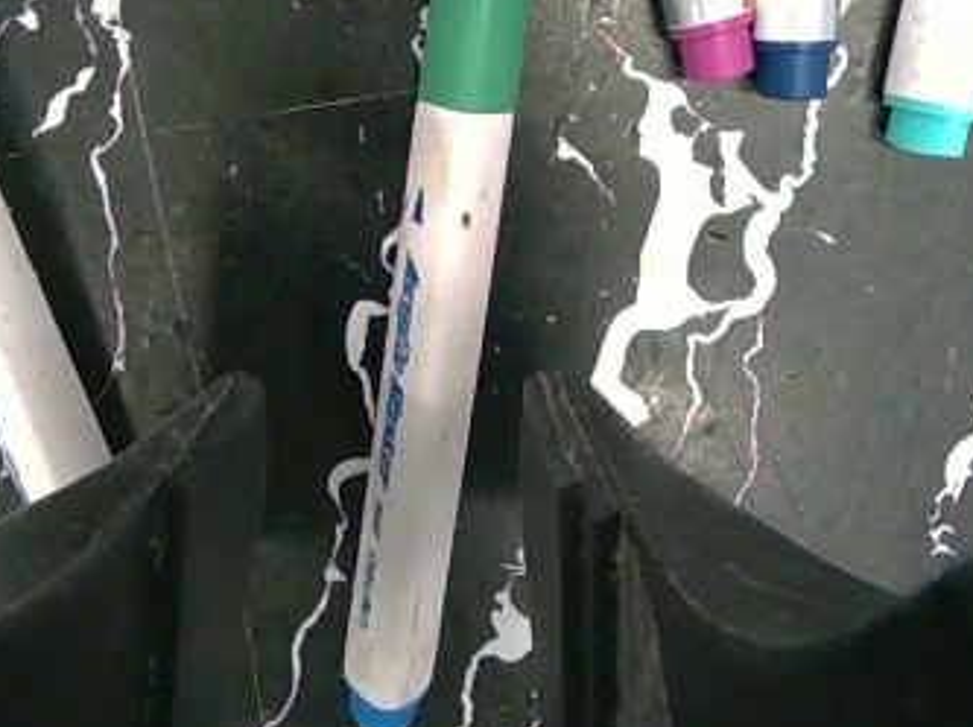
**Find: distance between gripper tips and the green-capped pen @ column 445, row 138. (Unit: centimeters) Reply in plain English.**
Roughly 3.4 cm.

